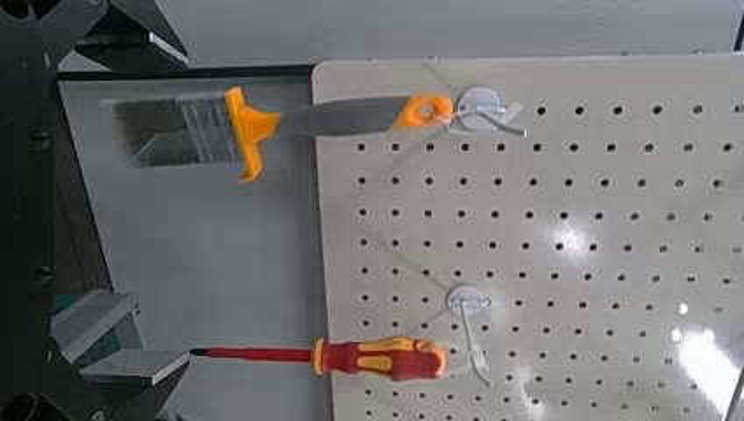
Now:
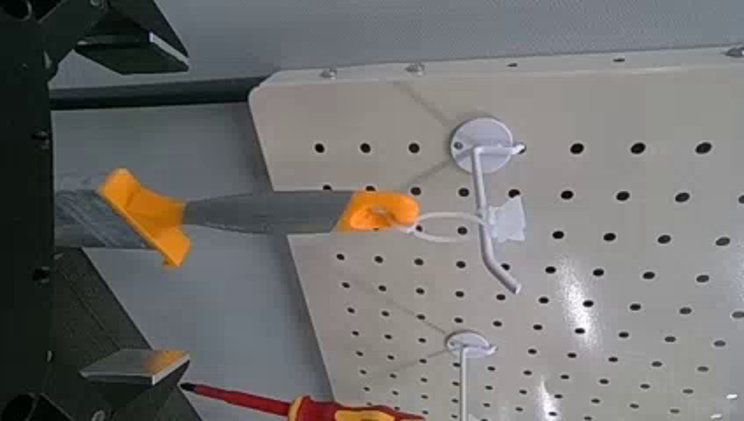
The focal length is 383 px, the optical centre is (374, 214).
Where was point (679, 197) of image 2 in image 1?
[609, 147]
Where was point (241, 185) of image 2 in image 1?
[279, 158]
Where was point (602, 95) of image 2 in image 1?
[554, 73]
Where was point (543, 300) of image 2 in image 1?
[525, 246]
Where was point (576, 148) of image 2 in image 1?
[540, 110]
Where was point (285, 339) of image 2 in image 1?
[286, 329]
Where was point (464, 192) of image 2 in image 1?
[465, 147]
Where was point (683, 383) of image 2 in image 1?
[637, 324]
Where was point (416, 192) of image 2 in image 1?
[431, 146]
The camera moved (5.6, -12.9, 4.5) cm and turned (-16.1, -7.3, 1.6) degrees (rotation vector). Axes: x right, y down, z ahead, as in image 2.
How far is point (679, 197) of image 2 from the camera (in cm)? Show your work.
In image 1: (609, 147)
Lens distortion: small
Corrected for the turn = (609, 147) rotated by (16.1, 7.3, -1.6) degrees = (709, 4)
Disparity in y = 4 - 197 = -193 px
Pixels from centre = 4 - 214 = -210 px
Depth = (focal length * move down - pixels from centre * move ahead) / disparity = (383 * (-12.9) - (-210) * 4.5) / (-193) = (-4940.7 - (-945)) / (-193) = -3995.7 / (-193) = 20.7 cm
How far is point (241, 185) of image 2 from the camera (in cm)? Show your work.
In image 1: (279, 158)
Lens distortion: small
Corrected for the turn = (279, 158) rotated by (16.1, 7.3, -1.6) degrees = (321, 45)
Disparity in y = 45 - 185 = -140 px
Pixels from centre = 45 - 214 = -169 px
Depth = (focal length * move down - pixels from centre * move ahead) / disparity = (383 * (-12.9) - (-169) * 4.5) / (-140) = (-4940.7 - (-760.5)) / (-140) = -4180.2 / (-140) = 29.9 cm
